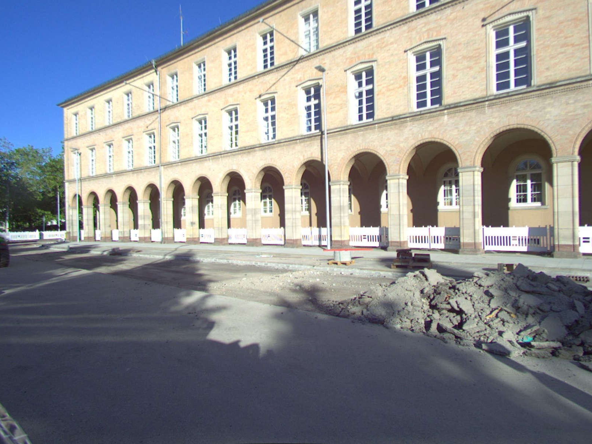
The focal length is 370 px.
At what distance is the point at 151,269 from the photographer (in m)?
14.7

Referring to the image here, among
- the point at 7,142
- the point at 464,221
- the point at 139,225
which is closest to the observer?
the point at 464,221

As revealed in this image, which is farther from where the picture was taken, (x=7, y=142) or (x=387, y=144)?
(x=7, y=142)

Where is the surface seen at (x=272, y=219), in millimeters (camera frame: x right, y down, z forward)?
(-1651, -162, 25360)

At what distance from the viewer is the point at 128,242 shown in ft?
103

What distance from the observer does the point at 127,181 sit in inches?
1203

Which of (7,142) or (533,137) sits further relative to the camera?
(7,142)

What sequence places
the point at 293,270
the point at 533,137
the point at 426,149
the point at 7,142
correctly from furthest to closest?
the point at 7,142
the point at 426,149
the point at 533,137
the point at 293,270

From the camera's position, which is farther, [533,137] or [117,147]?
[117,147]

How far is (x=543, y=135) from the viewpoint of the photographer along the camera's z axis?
15.9 meters

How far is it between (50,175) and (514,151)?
5462 centimetres

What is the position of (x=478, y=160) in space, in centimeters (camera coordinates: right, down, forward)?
(713, -235, 1473)

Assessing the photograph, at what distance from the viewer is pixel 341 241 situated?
18.5 metres

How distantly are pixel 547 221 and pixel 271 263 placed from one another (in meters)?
11.7

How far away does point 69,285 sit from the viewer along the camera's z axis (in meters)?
9.53

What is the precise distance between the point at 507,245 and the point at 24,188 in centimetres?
6040

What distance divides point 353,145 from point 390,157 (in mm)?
2007

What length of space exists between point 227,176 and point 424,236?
1292cm

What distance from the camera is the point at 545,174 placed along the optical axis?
52.4ft

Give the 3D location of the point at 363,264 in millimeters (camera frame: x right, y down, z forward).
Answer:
(2417, 1508, 13448)

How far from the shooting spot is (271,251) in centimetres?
1895

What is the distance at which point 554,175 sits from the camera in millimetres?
15729

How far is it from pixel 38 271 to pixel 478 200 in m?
16.6
